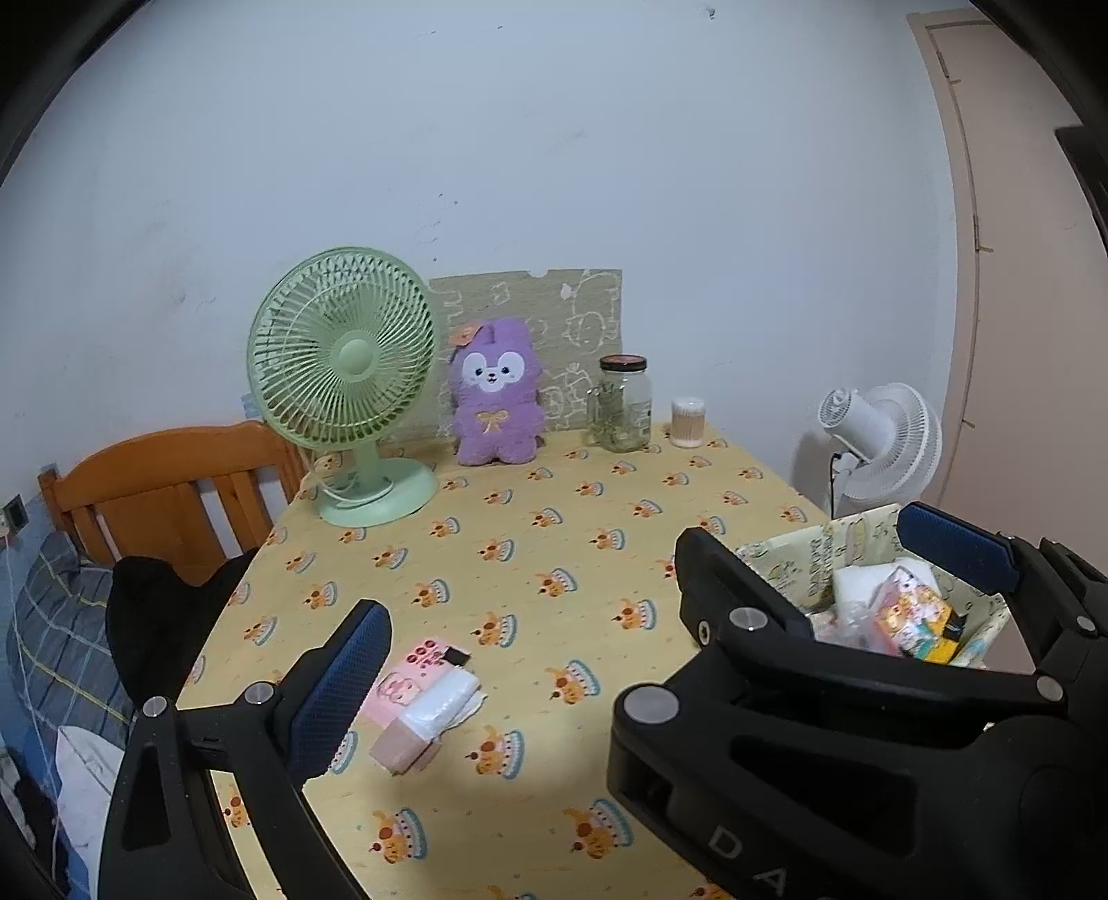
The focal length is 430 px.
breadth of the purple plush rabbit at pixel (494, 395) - 12.3 cm
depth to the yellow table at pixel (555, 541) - 45.3 cm
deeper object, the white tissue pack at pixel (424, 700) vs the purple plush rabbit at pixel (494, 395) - The purple plush rabbit
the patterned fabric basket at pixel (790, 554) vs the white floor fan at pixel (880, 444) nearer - The patterned fabric basket
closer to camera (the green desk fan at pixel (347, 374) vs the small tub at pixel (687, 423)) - The green desk fan
